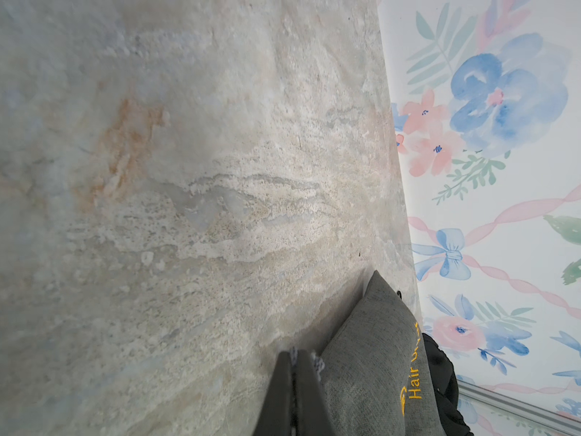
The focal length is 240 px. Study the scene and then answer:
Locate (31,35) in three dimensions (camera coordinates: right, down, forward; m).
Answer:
(-0.092, -0.061, 0.088)

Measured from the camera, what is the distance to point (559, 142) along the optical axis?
1.172 feet

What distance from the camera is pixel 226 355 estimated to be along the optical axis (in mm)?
153

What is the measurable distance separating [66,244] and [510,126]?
1.738ft

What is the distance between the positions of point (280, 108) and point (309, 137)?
0.042 meters

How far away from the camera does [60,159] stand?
0.094 metres

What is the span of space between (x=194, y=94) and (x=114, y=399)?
14.3cm

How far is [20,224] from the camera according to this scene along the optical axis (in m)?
0.086

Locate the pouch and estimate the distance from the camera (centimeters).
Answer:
(372, 358), 20.2 centimeters

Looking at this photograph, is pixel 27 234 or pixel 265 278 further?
pixel 265 278

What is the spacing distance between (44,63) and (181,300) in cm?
10.7

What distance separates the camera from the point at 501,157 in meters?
0.401

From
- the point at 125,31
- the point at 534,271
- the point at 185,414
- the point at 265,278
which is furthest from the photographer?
the point at 534,271

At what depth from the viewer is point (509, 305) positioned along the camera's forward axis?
1.768 feet

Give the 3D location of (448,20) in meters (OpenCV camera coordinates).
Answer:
(0.224, -0.262, 0.347)

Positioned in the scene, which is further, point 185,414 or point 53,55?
point 185,414

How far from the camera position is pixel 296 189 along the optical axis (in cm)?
20.8

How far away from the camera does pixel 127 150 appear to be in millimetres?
111
